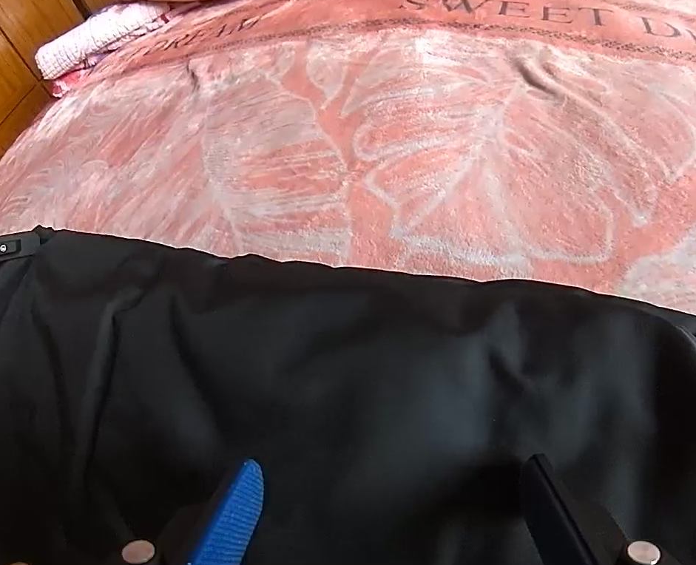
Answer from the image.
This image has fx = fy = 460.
distance from camera to the pink plush leaf-print bed @ column 463, row 160?
Answer:
about 22.0 centimetres
Range to the spot at pixel column 61, row 187?
Answer:
about 37.3 centimetres
What is the depth value of the spot at pixel column 438, row 260?
Answer:
about 18.9 centimetres
Identify whichever of the spot at pixel column 90, row 160 and the spot at pixel column 573, row 398 lies farther from the camera.
Answer:
the spot at pixel column 90, row 160
